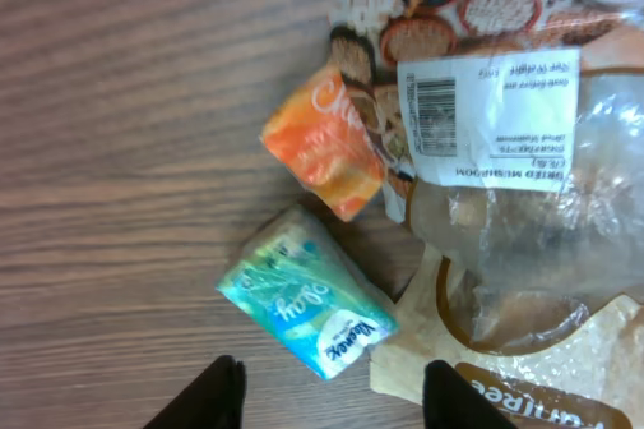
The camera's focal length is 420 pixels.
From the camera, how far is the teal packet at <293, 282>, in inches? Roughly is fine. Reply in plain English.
In camera coordinates, the teal packet at <293, 282> has a depth of 7 inches.
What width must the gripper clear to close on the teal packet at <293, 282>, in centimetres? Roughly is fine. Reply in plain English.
The width of the teal packet at <293, 282> is 5 centimetres.
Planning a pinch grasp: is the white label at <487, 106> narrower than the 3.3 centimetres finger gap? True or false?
false
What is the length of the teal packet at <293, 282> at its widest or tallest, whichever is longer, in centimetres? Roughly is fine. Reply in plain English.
Physically, the teal packet at <293, 282> is about 8 centimetres in length.
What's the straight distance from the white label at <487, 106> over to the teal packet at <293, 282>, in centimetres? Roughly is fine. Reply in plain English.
The estimated distance from the teal packet at <293, 282> to the white label at <487, 106> is 11 centimetres.
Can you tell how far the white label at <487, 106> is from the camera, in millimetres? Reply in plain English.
The depth of the white label at <487, 106> is 120 millimetres.
